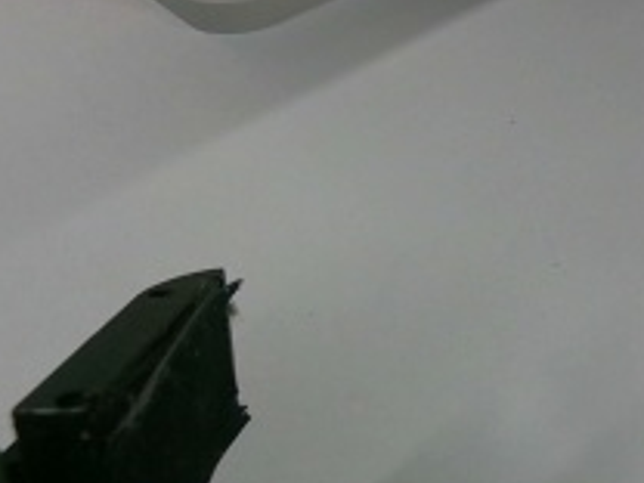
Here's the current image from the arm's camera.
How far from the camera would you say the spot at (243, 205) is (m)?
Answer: The distance from the camera to the spot at (243, 205) is 0.194 m.
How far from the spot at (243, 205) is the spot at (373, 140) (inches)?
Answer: distance from the spot at (373, 140) to the spot at (243, 205) is roughly 1.8 in
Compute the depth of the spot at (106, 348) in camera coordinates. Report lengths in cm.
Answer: The camera is separated from the spot at (106, 348) by 7.9 cm.
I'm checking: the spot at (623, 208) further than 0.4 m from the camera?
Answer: no
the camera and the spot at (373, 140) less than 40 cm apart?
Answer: yes
